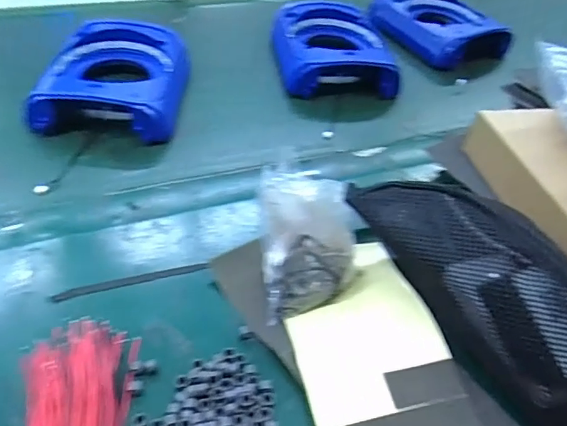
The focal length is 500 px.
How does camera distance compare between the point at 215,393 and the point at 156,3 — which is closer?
the point at 215,393

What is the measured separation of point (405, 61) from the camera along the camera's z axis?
0.80 meters

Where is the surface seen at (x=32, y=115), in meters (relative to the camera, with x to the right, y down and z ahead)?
(-0.295, -0.114, 0.580)

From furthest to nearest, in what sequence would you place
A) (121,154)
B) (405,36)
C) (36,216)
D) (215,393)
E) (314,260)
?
(405,36) → (121,154) → (36,216) → (314,260) → (215,393)

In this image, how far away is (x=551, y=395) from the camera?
37.9 centimetres

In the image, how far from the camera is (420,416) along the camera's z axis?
0.42m

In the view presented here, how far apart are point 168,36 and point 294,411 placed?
0.54 meters

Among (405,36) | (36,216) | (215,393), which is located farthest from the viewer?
(405,36)

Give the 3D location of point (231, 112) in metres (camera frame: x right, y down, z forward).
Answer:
(-0.070, -0.136, 0.669)

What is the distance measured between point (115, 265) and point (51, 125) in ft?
0.74

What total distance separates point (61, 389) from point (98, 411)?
0.110 ft

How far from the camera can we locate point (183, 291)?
452 millimetres

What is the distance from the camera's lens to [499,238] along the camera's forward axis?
41.5 cm

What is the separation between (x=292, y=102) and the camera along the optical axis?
0.71m

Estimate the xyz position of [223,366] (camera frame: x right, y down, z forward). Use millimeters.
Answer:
(-47, 120, 392)

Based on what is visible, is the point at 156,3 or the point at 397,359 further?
the point at 156,3

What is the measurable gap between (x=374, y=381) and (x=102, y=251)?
27.6cm

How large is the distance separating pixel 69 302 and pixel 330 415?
0.24m

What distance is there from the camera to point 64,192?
532 mm

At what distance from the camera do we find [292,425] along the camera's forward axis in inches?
14.52

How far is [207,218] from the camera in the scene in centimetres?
51.4

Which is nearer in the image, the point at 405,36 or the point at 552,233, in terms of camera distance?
the point at 552,233

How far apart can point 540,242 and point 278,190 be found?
21.5 centimetres
